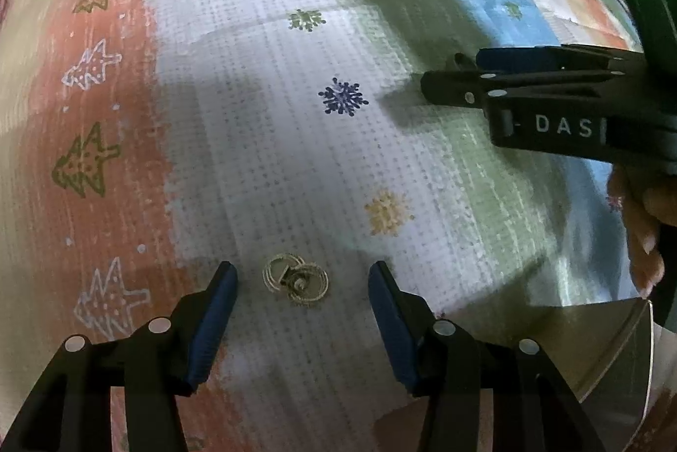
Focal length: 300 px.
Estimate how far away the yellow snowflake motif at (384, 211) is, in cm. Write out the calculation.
Real size: about 1.8 cm
Opposite edges: (373, 199), (400, 228)
Apparent size = sqrt((400 - 373)^2 + (228 - 199)^2) = 40 px
Distance = focal length * real size / apparent size = 300 * 1.8 / 40 = 13.5 cm
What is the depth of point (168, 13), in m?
0.147
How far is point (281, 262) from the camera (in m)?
0.121
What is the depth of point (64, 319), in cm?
10.2
